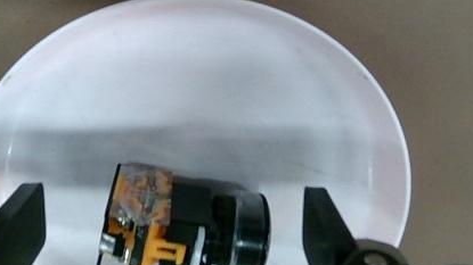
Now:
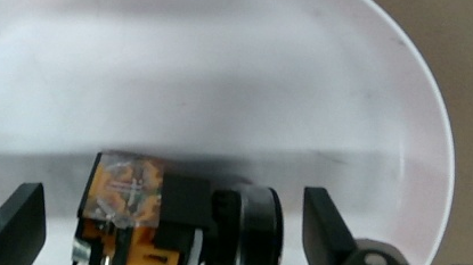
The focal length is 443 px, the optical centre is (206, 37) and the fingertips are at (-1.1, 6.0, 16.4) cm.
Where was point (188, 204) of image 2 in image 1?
[193, 207]
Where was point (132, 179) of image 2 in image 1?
[147, 186]
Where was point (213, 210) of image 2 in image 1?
[213, 212]
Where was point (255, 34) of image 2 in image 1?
[248, 68]
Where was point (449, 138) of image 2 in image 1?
[406, 155]
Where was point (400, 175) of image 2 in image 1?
[369, 183]
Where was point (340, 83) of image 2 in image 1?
[318, 107]
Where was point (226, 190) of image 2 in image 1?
[223, 195]
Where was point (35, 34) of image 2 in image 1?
[68, 67]
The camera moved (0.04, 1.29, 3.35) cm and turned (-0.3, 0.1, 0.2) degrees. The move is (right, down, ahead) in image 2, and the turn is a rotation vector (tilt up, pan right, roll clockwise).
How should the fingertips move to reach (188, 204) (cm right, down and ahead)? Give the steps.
In image 1: (193, 207)
Lens distortion: small
With the camera's turn undone = (193, 207) rotated by (0.3, -0.1, -0.2) degrees = (193, 204)
Disparity in x = 193 - 188 = 5 px, too small to triangulate
Depth ~ 14.5 cm
Right of the camera = (x - centre x) * depth / focal length = (188 - 206) * 14.5 / 443 = -0.6 cm
Down from the camera = (y - centre y) * depth / focal length = (204 - 37) * 14.5 / 443 = 5.5 cm
Offset = (right, down, depth) - fingertips = (-0.6, 5.5, 14.5) - (-1.1, 6.0, 16.4) = (0.5, -0.5, -1.9) cm
Between the fingers? yes
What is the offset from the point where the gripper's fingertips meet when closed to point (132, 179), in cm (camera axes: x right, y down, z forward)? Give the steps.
In image 1: (147, 186)
Lens distortion: small
With the camera's turn undone = (147, 186) rotated by (0.3, -0.1, -0.2) degrees = (147, 184)
Disparity in x = 147 - 132 = 15 px
Pixels from centre = 147 - 206 = -59 px
Depth = (focal length * move right - pixels from centre * move ahead) / disparity = (443 * 0.04 - (-59) * 3.35) / 15 = (17.72 - (-197.65)) / 15 = 215.37 / 15 = 14.4 cm
Right of the camera = (x - centre x) * depth / focal length = (132 - 206) * 14.4 / 443 = -2.4 cm
Down from the camera = (y - centre y) * depth / focal length = (179 - 37) * 14.4 / 443 = 4.6 cm
Offset = (right, down, depth) - fingertips = (-2.4, 4.6, 14.4) - (-1.1, 6.0, 16.4) = (-1.3, -1.4, -2.0) cm
Between the fingers? maybe
